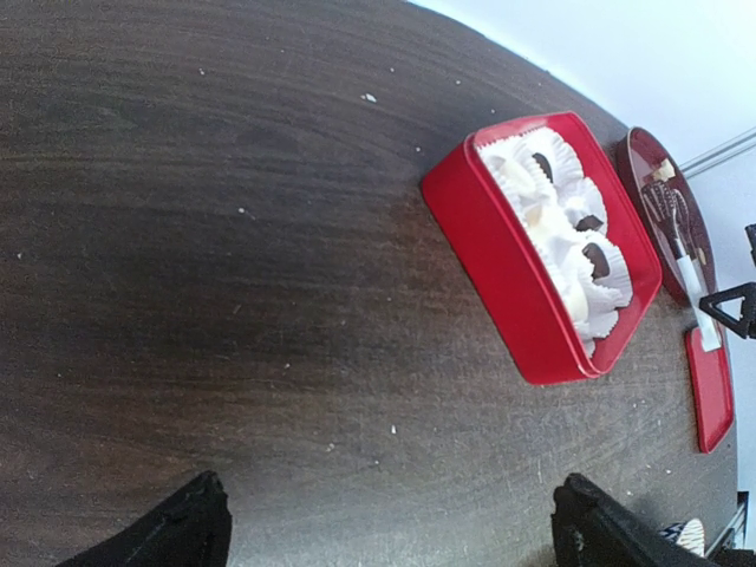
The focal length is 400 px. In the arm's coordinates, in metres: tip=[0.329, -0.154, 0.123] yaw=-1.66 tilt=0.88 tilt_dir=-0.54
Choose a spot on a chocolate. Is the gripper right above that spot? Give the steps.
Chocolate: pixel (592, 251)
Where the gripper would land: (288, 463)
Error right in the picture ~ 0.251 m
Error up in the picture ~ 0.167 m
Picture right, in the arm's axes = (cos(yaw), sin(yaw)) = (cos(-1.66), sin(-1.66)) = (-0.089, -0.996)
Picture up, in the arm's axes = (-sin(yaw), cos(yaw)) = (0.996, -0.089)
Move = error right * picture right + error up * picture up = 0.251 * (-0.089, -0.996) + 0.167 * (0.996, -0.089) = (0.144, -0.265) m
New position = tip + move = (0.329, -0.154) + (0.144, -0.265) = (0.473, -0.419) m
Distance to move = sqrt(0.144**2 + (-0.265)**2) = 0.302 m
Lined up (within 0.02 m)? 0.302 >= 0.02, so no
